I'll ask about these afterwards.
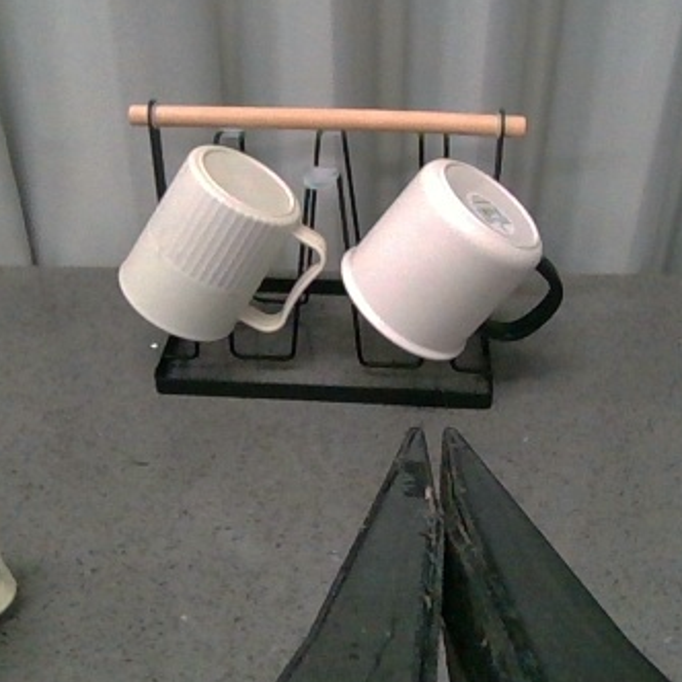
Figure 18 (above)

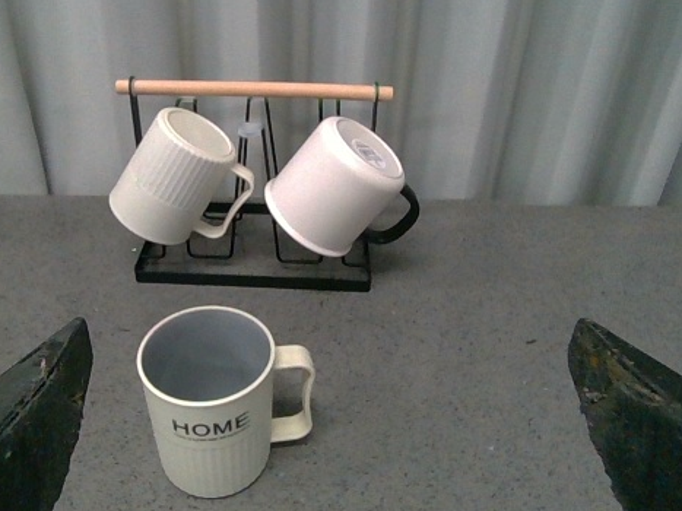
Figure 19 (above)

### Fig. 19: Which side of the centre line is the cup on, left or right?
Left.

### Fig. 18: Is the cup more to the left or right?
Right.

